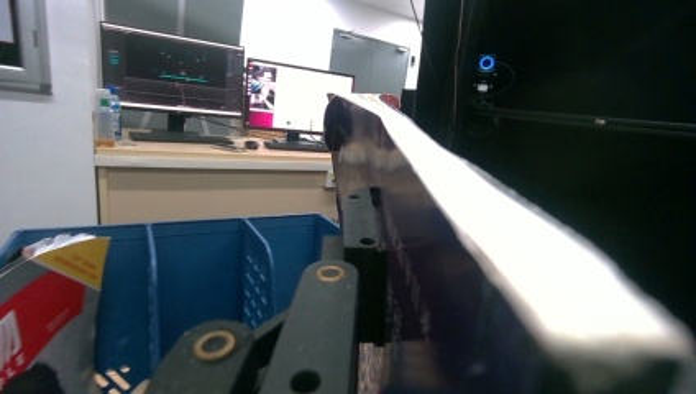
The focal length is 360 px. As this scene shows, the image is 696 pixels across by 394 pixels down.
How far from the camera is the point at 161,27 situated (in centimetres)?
187.9

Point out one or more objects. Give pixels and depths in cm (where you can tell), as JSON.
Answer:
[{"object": "rack", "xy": [206, 271], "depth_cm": 33.9}, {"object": "held magazine", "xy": [458, 263]}]

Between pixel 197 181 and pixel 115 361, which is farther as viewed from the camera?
pixel 197 181

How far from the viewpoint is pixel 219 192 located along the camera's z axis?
1514 millimetres

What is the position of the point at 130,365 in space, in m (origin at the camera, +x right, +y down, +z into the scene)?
(-0.201, 0.154, 0.324)

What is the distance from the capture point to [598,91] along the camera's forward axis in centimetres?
123.4

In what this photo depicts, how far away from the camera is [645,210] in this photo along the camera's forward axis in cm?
111.2

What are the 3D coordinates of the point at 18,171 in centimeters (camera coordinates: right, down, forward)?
(-108.3, -8.3, 115.9)

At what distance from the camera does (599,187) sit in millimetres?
1236

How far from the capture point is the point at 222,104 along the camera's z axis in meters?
1.798

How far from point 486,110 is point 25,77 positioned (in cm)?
170.6

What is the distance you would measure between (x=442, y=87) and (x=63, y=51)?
1.416 metres

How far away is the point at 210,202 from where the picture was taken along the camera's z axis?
150.8 centimetres

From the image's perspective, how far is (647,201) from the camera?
1.105m

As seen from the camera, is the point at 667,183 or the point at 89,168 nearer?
the point at 667,183

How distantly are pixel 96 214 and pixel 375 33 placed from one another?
464.7cm

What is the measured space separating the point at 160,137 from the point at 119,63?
0.355 m

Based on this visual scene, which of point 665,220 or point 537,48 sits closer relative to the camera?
point 665,220
